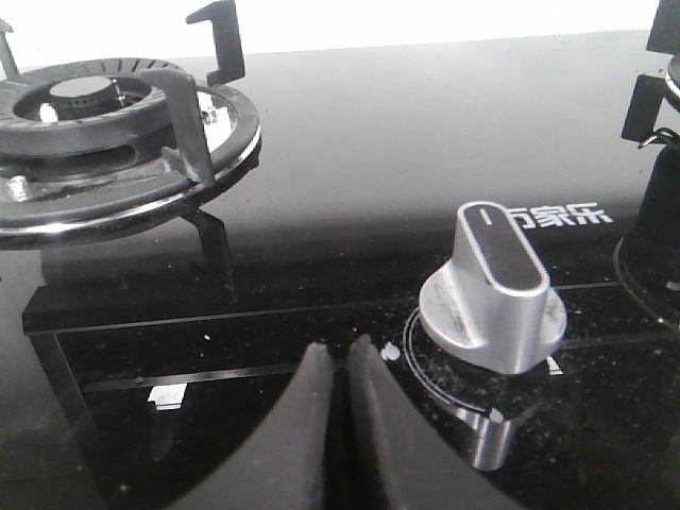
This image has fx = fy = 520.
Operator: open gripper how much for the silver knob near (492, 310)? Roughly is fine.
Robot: 39 mm
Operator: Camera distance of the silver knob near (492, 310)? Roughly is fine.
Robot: 140 mm
